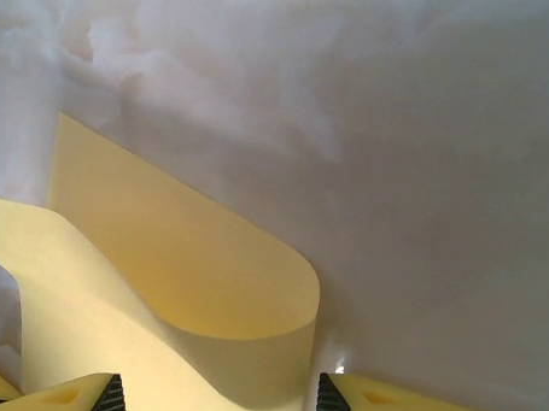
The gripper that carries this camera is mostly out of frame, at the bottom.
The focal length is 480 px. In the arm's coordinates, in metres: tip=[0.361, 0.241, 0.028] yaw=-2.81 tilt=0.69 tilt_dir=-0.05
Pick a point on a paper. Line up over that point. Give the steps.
Paper: at (182, 285)
Going straight down, the gripper lands at: (265, 362)
Error right in the picture ≈ -0.024 m
Error up in the picture ≈ 0.014 m
Picture right, in the arm's axes = (cos(yaw), sin(yaw)) = (cos(-2.81), sin(-2.81)) = (-0.946, -0.326)
Picture up, in the arm's axes = (-sin(yaw), cos(yaw)) = (0.326, -0.946)
Move = error right × picture right + error up × picture up = -0.024 × (-0.946, -0.326) + 0.014 × (0.326, -0.946) = (0.027, -0.005) m
Target = tip + move = (0.361, 0.241) + (0.027, -0.005) = (0.388, 0.236) m
Distance to move = √(0.027² + (-0.005)²) = 0.027 m
Already lined up (within 0.02 m)? 0.027 ≥ 0.02, so no
